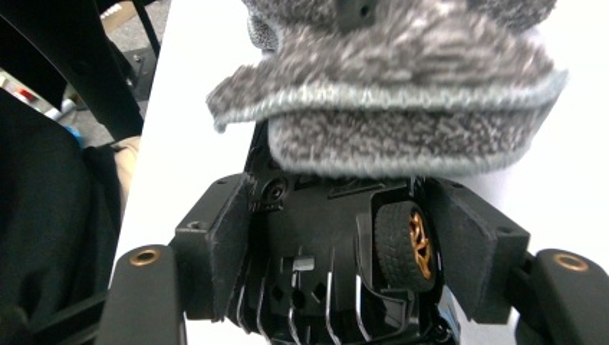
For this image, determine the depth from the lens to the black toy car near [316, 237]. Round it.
About 8 centimeters
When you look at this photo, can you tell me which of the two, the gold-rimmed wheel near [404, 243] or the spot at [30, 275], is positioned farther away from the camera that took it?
The spot at [30, 275]
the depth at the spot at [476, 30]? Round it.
About 7 centimeters
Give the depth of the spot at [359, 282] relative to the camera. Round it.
About 7 centimeters
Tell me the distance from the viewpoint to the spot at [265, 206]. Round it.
About 9 centimeters
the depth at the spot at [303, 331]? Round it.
About 7 centimeters
